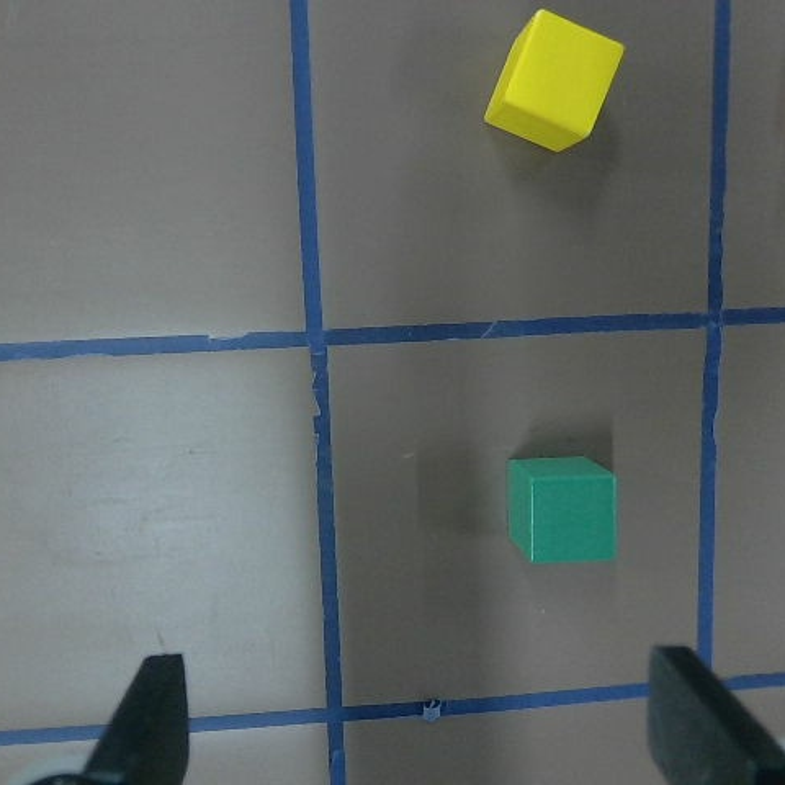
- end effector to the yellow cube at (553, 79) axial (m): 0.250
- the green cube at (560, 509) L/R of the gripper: right
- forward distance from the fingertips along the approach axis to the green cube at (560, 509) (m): 0.254
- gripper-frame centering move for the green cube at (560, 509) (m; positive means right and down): 0.099, 0.034
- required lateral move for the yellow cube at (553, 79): right
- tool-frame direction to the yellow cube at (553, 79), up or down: up
